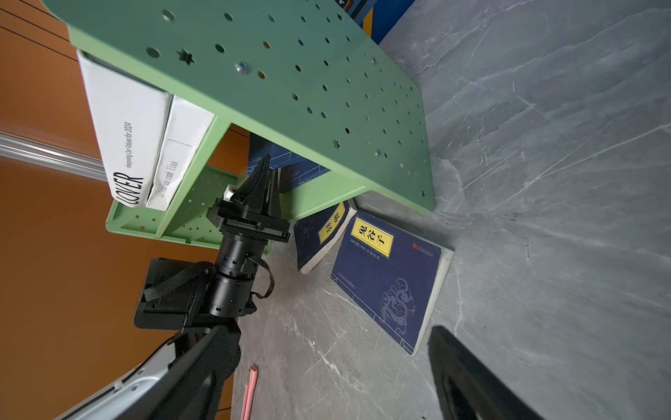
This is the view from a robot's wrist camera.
Query: Check which of pixel [186, 273] and pixel [211, 335] is farther from the camera.
Result: Pixel [186, 273], I'd say.
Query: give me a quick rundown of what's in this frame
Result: A green perforated metal shelf stands on a grey marbled surface, with white boxes or books on it and navy books with yellow labels lying by its base. A black robotic gripper on a white arm reaches in next to the shelf. There's an orange-brown surface on the left and blurry dark gripper fingers at the bottom edge.
Query: Hey, which is nearer the camera, pixel [444, 121] or the tilted navy book at pixel [319, 236]?
Result: It looks like pixel [444, 121] is nearer.
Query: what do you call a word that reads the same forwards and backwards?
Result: A palindrome
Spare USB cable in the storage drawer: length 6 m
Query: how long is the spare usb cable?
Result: 6 m
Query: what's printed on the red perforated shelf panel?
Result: The perforated shelf panel is green, not red, and I don't see any printing on it.
